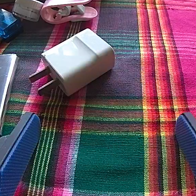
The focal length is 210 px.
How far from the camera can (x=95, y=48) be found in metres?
0.134

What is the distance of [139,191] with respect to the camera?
0.103m

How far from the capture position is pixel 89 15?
6.92 inches

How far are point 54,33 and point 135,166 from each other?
0.128 meters

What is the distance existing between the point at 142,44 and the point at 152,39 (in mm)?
11

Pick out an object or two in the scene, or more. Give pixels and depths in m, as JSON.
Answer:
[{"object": "white plug-in charger block", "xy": [80, 60], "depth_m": 0.129}]

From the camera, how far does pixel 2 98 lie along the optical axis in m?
0.128

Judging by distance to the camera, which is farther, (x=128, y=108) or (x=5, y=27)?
(x=5, y=27)

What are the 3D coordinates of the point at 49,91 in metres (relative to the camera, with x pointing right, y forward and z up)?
(-0.033, 0.139, 0.004)

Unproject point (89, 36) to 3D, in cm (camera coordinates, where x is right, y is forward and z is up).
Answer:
(-0.6, 14.0, 4.2)

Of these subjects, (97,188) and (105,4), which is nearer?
(97,188)

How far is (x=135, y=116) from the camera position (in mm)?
128

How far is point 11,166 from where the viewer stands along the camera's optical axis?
0.078 meters

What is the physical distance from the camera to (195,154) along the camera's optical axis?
85 millimetres

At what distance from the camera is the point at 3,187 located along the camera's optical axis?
2.71 inches

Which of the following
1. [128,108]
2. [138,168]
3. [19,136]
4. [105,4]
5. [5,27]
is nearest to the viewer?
[19,136]

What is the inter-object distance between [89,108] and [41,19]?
0.109 meters

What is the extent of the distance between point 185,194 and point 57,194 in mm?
68
